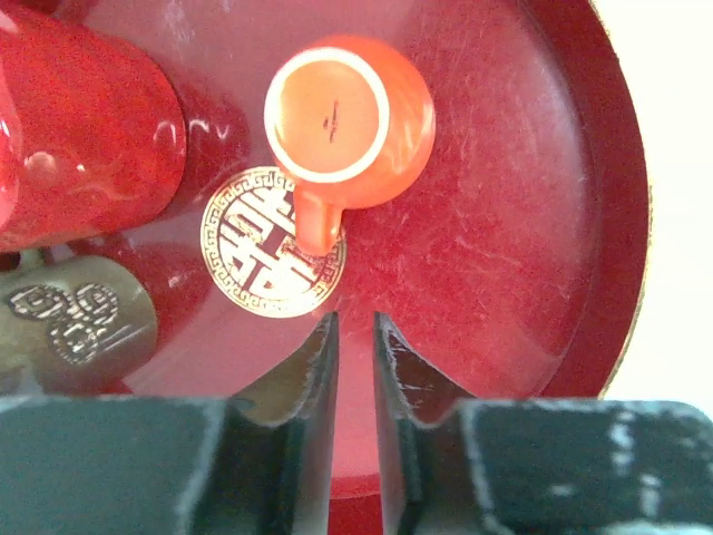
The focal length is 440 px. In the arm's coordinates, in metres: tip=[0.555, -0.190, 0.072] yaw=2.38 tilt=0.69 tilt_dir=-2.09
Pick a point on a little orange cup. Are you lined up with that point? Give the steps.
Little orange cup: pixel (350, 116)
Spot straight below the gripper: (378, 286)
Gap right in the image ≈ 0.002 m
Gap up in the image ≈ 0.066 m
Image right, in the arm's axes = (cos(yaw), sin(yaw)) = (cos(2.38), sin(2.38)) = (-0.724, 0.690)
Image up, in the arm's axes = (-sin(yaw), cos(yaw)) = (-0.690, -0.724)
Move = gap right * image right + gap up * image up = 0.002 * (-0.724, 0.690) + 0.066 * (-0.690, -0.724) = (-0.047, -0.046) m
New position = tip + move = (0.555, -0.190) + (-0.047, -0.046) = (0.508, -0.236) m
Distance to move = sqrt((-0.047)^2 + (-0.046)^2) = 0.066 m
Lined up (within 0.02 m)? 0.066 >= 0.02, so no
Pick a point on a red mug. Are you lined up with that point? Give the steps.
Red mug: pixel (93, 128)
Spot straight below the gripper: (378, 286)
Gap right in the image ≈ -0.088 m
Gap up in the image ≈ 0.066 m
Image right, in the arm's axes = (cos(yaw), sin(yaw)) = (cos(2.38), sin(2.38)) = (-0.724, 0.690)
Image up, in the arm's axes = (-sin(yaw), cos(yaw)) = (-0.690, -0.724)
Move = gap right * image right + gap up * image up = -0.088 * (-0.724, 0.690) + 0.066 * (-0.690, -0.724) = (0.018, -0.109) m
New position = tip + move = (0.555, -0.190) + (0.018, -0.109) = (0.573, -0.299) m
Distance to move = sqrt(0.018^2 + (-0.109)^2) = 0.110 m
Lined up (within 0.02 m)? 0.110 >= 0.02, so no
